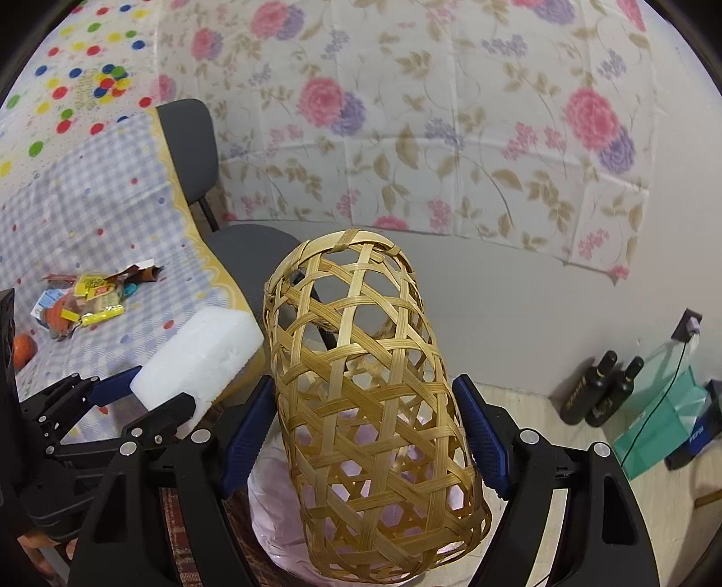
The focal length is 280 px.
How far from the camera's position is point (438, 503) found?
73mm

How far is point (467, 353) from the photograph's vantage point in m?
0.66

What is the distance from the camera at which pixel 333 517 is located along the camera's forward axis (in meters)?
0.07

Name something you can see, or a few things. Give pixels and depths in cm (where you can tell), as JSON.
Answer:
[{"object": "orange fruit", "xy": [22, 352]}, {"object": "green bag", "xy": [664, 411]}, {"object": "pink bag", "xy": [275, 515], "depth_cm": 27.7}, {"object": "woven bamboo basket", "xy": [365, 398], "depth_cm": 8.8}]

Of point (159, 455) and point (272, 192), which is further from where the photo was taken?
point (272, 192)

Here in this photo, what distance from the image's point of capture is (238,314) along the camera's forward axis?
0.19 metres

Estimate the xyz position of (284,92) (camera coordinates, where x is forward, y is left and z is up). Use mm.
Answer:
(440, 169, 455)

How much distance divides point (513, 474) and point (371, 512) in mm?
45

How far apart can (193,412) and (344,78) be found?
55.3cm

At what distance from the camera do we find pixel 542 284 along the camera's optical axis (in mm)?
472

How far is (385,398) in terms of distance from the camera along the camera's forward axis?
0.09 meters

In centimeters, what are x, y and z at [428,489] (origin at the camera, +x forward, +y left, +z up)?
(7.5, -2.1, -5.9)

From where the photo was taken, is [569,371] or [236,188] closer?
[569,371]

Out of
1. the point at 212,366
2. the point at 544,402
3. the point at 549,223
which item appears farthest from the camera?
the point at 544,402

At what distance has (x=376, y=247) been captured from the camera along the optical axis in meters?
0.12

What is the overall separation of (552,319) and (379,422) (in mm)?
578

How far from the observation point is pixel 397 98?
1.251 feet

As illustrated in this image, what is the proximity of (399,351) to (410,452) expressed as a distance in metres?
0.04
